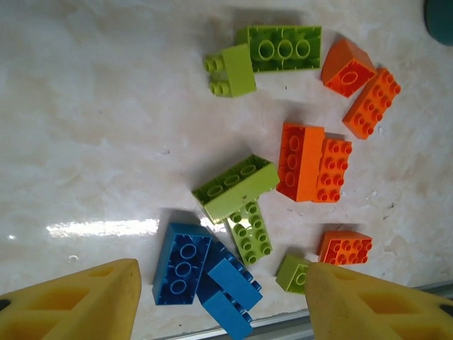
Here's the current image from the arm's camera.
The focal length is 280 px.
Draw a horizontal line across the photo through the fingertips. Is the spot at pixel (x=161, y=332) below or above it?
The spot at pixel (x=161, y=332) appears below the fingertips in the photo.
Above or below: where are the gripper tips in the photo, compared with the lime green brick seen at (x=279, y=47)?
The gripper tips appear below the lime green brick seen at (x=279, y=47) in the photo.
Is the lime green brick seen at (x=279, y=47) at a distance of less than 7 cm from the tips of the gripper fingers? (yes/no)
No.
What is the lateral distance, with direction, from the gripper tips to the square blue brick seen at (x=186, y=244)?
Roughly 2.9 cm to the left for the square blue brick seen at (x=186, y=244).
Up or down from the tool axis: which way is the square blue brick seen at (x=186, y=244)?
To aim directly at the square blue brick seen at (x=186, y=244), the end effector must shift, in its own frame, down.
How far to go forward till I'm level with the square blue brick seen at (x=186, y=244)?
Close to 10.0 cm.
